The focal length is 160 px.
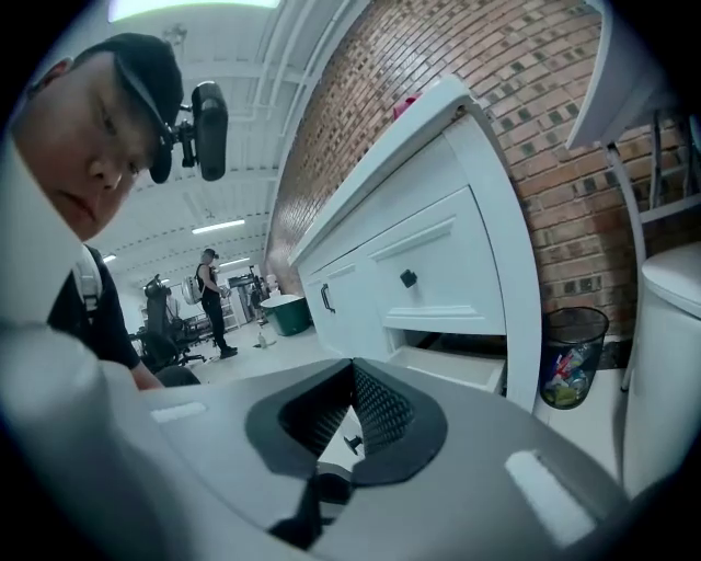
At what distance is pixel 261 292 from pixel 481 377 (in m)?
4.54

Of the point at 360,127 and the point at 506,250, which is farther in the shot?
the point at 360,127

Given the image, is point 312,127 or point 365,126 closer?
point 365,126

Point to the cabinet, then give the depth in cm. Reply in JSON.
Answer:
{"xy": [426, 264], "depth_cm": 28.0}

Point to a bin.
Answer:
[573, 352]

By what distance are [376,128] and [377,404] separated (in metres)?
1.15

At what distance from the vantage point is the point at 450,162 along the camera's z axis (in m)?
0.19

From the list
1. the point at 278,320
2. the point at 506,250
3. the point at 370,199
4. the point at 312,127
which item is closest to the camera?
the point at 506,250

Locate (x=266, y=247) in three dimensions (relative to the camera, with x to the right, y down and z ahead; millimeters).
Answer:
(-2483, -905, 4432)

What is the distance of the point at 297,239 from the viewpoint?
223.7cm

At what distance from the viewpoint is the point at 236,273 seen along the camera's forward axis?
14.739 ft

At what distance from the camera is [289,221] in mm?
2372

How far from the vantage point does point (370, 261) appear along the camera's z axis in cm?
40.3

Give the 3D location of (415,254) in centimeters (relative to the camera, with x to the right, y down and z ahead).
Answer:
(11.6, -4.4, 29.3)

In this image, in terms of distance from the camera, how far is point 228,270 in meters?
4.38

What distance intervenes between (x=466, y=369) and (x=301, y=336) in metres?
2.38

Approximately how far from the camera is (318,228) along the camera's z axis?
0.51 meters

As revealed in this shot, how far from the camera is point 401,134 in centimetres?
20.0

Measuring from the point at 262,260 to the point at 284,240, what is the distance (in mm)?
2415
